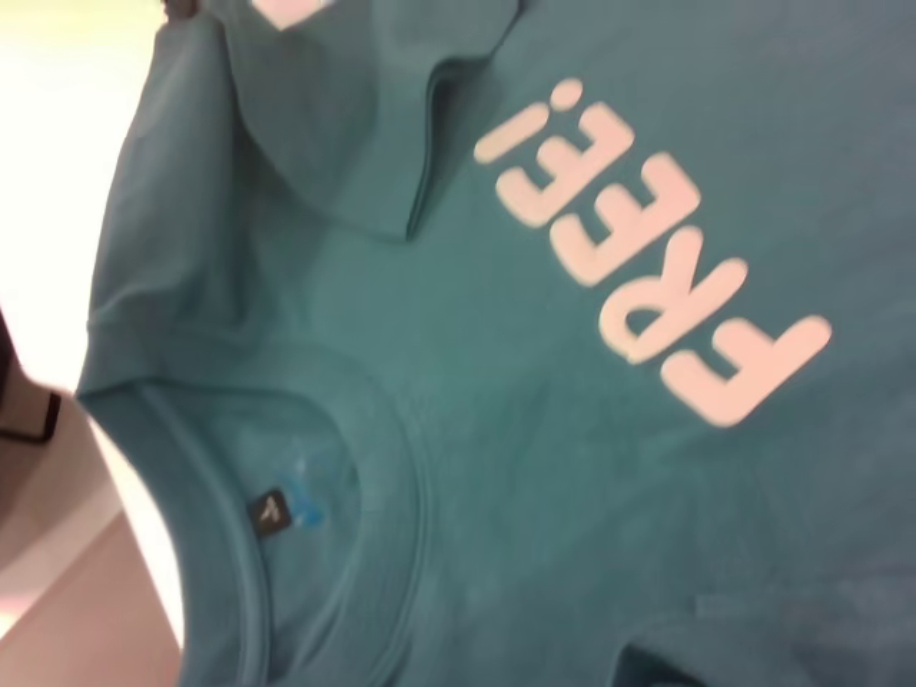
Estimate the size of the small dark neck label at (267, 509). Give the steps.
Actual size ~ 1.5 cm
Edge pixels: (262, 495), (276, 531)
Size in the image = sqrt((276 - 262)**2 + (531 - 495)**2) = 39 px
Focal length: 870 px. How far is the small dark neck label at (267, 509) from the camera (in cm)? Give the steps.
Depth = focal length * actual size / size in the image = 870 * 1.5 / 39 = 33.5 cm
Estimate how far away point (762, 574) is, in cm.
25.5
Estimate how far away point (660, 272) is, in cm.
31.2
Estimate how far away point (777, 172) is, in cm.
30.7
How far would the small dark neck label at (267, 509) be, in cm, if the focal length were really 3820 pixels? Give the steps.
Depth = focal length * actual size / size in the image = 3820 * 1.5 / 39 = 146.9 cm
